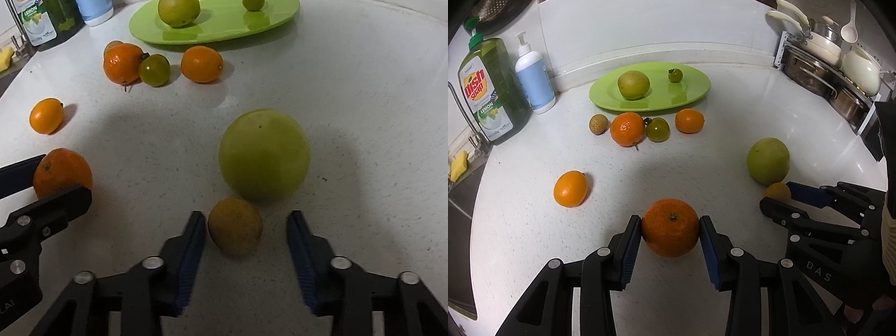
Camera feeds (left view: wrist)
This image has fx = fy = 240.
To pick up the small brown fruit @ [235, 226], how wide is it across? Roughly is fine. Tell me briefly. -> Around 3 cm, I'd say.
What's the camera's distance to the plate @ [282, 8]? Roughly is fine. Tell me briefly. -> Roughly 26 cm.
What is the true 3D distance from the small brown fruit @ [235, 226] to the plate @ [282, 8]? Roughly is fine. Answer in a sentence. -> It's about 27 cm.
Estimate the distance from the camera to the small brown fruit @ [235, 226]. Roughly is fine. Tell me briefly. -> About 11 cm from the camera.
